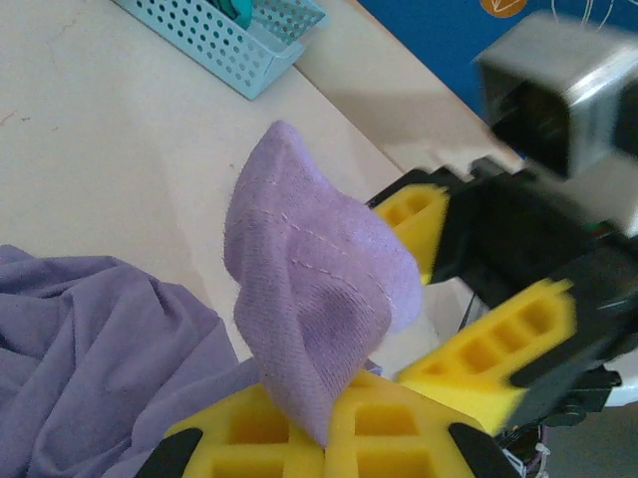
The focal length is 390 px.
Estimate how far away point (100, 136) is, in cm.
38.7
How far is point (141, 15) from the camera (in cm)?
50.0
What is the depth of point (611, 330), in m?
0.120
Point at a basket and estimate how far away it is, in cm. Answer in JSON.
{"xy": [249, 59], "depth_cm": 48.9}
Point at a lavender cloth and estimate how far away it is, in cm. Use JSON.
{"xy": [326, 276], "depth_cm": 7.0}
